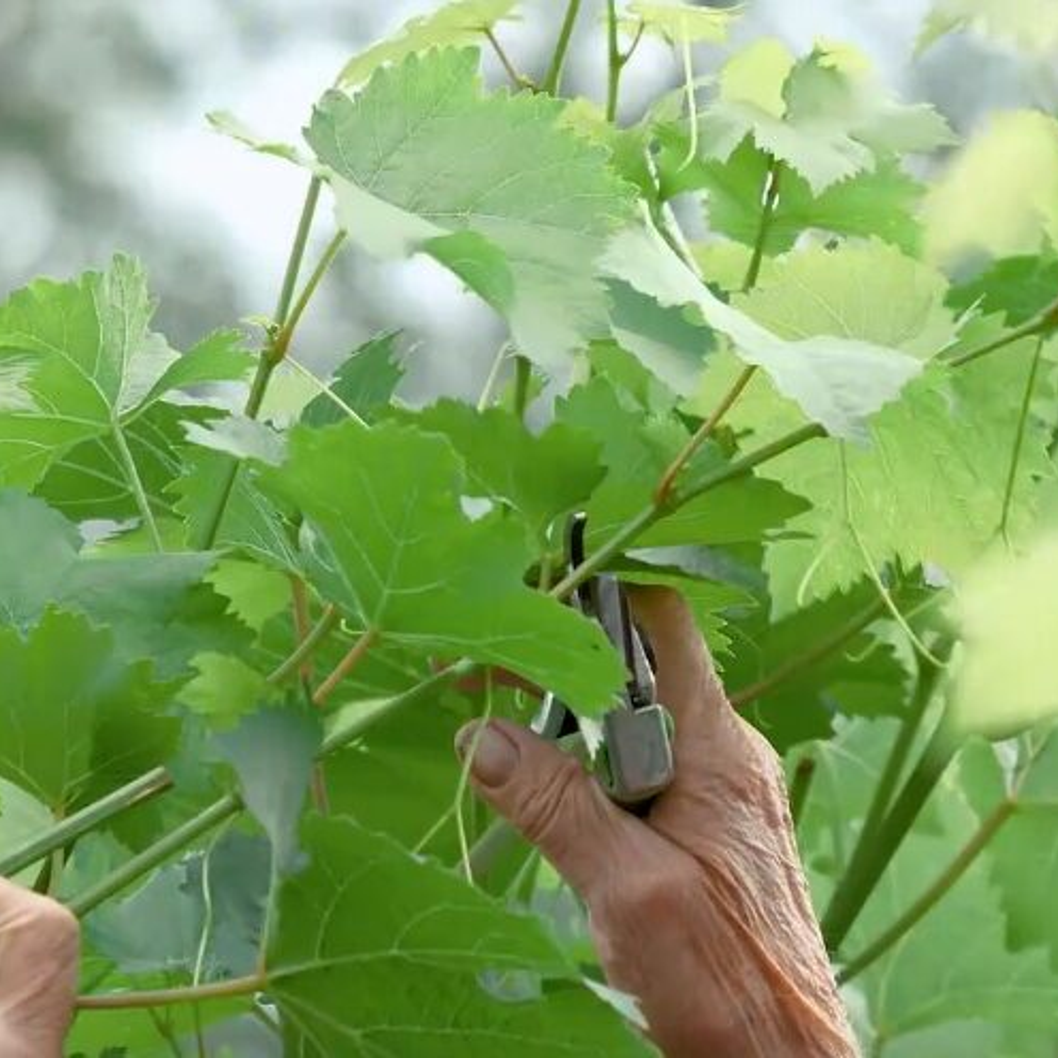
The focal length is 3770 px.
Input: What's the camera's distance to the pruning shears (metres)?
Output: 1.3
